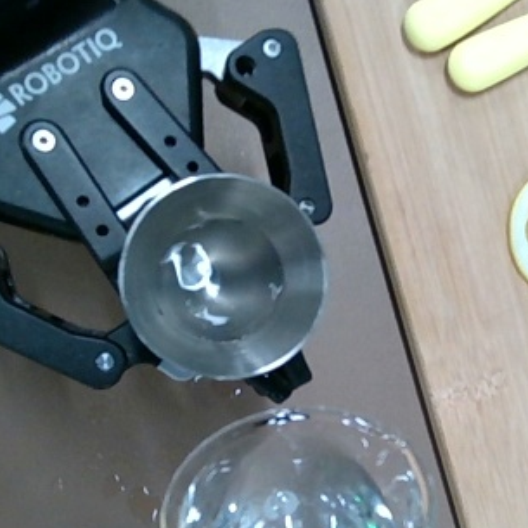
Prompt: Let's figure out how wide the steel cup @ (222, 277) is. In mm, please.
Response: That'd be about 46 mm.

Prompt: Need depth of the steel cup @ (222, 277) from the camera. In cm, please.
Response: I'd estimate 16.3 cm.

